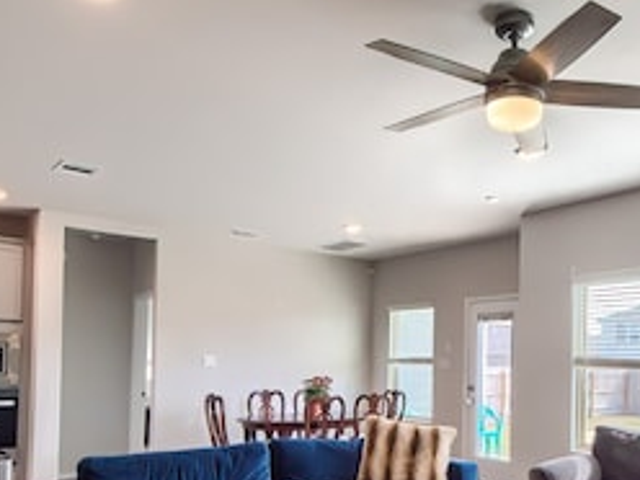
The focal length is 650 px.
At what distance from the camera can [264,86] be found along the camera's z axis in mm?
3510

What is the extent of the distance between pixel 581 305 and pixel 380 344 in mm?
3662

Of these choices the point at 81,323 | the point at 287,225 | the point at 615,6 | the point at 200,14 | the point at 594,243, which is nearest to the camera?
the point at 615,6

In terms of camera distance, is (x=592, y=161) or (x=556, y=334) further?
(x=556, y=334)

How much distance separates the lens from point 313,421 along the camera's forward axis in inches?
246

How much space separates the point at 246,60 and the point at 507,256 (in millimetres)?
4318

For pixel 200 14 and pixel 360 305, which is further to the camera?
pixel 360 305

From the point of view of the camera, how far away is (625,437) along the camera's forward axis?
13.4 feet

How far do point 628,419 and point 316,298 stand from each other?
14.5 feet

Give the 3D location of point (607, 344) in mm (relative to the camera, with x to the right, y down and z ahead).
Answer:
(2359, 842, 4890)

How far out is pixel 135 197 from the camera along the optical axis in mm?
6113

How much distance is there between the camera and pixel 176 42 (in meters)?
3.16

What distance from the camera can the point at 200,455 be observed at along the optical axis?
12.3 ft

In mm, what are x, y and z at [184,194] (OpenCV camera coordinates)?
(-1017, -315, 5925)

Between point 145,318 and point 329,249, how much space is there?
2201 millimetres

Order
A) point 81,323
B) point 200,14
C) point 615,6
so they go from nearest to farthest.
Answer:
1. point 615,6
2. point 200,14
3. point 81,323

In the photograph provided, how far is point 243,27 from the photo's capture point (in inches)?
116

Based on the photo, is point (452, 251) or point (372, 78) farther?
point (452, 251)

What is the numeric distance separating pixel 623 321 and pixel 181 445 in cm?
470

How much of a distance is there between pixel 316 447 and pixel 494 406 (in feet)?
11.0

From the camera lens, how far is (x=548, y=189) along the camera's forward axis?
196 inches

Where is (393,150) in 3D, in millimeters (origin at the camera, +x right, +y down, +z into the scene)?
(518, -549, 4320)

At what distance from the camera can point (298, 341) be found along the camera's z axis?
8.02 m
